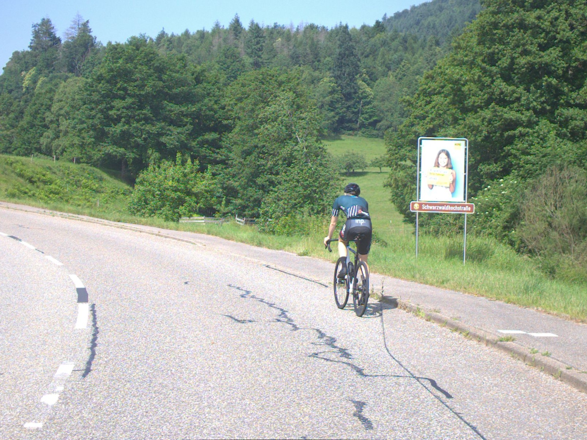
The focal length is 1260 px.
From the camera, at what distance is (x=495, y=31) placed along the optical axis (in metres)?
77.8

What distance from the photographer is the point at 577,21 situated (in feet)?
241

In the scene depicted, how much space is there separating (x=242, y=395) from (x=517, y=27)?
70853 mm

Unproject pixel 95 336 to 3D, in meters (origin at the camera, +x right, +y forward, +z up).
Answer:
(-2.16, 13.74, -1.27)

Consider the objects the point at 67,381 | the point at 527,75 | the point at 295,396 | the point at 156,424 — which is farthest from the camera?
the point at 527,75

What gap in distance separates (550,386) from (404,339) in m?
3.41

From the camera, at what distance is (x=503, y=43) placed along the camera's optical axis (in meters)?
76.5

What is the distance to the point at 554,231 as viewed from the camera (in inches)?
2491

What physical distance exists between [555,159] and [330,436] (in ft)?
210

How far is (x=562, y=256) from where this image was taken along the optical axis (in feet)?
214

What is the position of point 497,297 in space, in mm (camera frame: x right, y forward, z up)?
(2888, 17885, -1087)

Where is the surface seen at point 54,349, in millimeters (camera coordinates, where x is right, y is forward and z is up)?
(-2396, 12565, -1291)

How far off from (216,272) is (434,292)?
18.1 feet

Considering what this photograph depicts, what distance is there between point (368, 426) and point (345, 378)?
7.31 feet

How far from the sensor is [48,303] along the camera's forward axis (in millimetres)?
17641

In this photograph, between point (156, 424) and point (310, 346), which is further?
point (310, 346)

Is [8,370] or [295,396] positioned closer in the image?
[295,396]

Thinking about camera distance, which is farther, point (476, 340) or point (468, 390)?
point (476, 340)

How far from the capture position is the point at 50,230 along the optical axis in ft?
129

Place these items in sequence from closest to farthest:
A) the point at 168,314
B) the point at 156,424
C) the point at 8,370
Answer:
the point at 156,424 < the point at 8,370 < the point at 168,314

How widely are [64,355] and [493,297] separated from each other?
7.83m

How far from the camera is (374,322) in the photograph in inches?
603

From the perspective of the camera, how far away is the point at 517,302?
1695 centimetres
